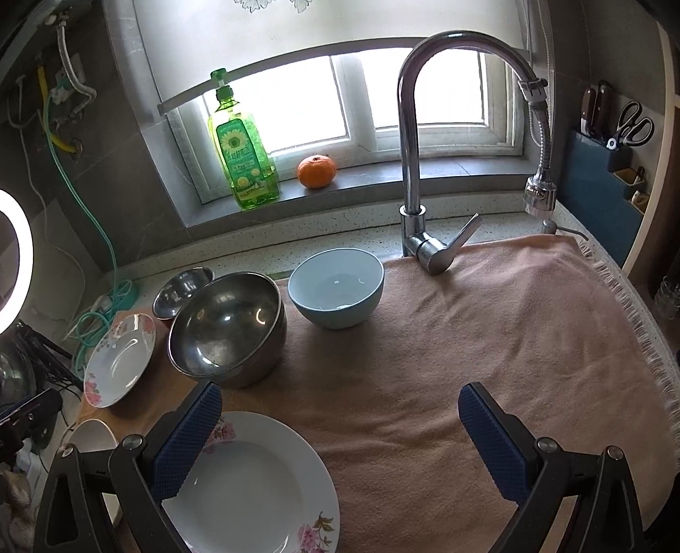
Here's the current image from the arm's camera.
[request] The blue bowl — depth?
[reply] About 34.6 centimeters.
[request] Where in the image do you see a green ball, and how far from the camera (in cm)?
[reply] This image doesn't seem to have a green ball in it.
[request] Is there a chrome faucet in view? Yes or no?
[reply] Yes
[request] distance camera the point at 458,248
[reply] The camera is 35.3 centimeters from the point at 458,248.
